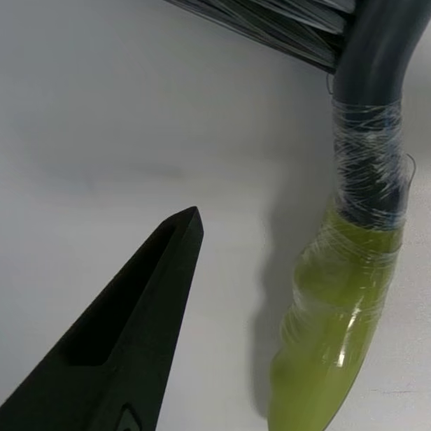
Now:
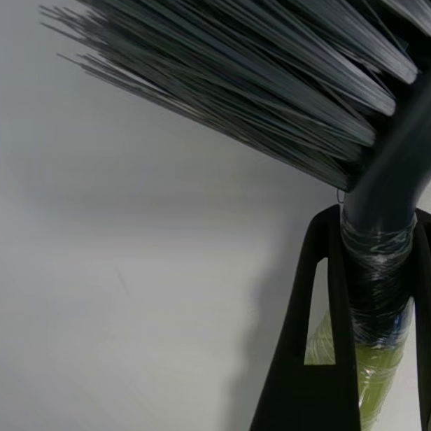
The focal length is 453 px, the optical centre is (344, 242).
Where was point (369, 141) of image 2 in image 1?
[350, 6]
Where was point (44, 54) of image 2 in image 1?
out of view
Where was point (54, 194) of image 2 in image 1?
[16, 87]
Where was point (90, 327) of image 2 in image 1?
[53, 240]
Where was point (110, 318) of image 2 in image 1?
[74, 231]
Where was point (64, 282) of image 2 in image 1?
[25, 188]
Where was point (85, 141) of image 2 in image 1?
[49, 27]
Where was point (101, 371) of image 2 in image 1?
[64, 290]
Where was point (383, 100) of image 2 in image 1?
out of view
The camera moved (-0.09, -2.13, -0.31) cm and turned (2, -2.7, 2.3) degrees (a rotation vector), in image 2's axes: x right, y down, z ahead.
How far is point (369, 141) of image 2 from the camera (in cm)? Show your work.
Same point in image 1: (350, 6)
Lens distortion: small
With the camera's turn undone = (350, 6) rotated by (-2, 2.7, -2.3) degrees = (362, 25)
Parallax in y = 25 - 141 = -116 px
Pixels from centre = 25 - 242 = -217 px
Depth = (focal length * move down - pixels from centre * move ahead) / parallax = (453 * (-2.13) - (-217) * (-0.31)) / (-116) = (-964.89 - 67.27) / (-116) = -1032.16 / (-116) = 8.9 cm
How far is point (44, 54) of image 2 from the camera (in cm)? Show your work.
Same point in image 1: out of view, so can't triangulate
Depth ~ 11.9 cm
